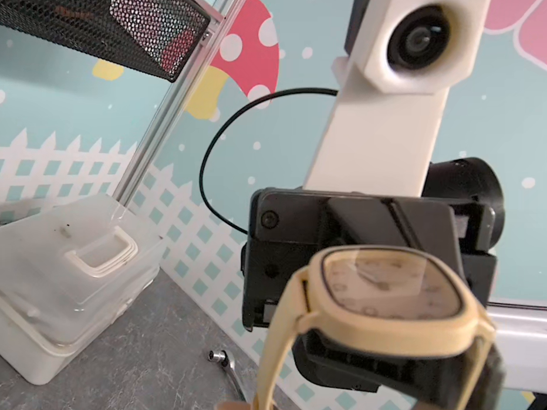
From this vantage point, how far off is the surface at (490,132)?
29.5 in
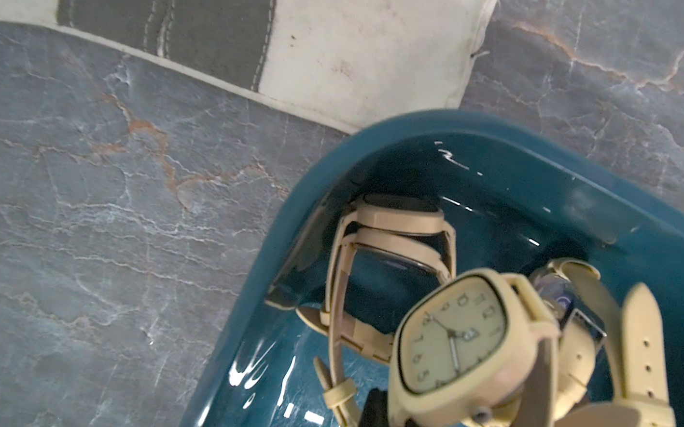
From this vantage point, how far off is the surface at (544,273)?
4.9 in
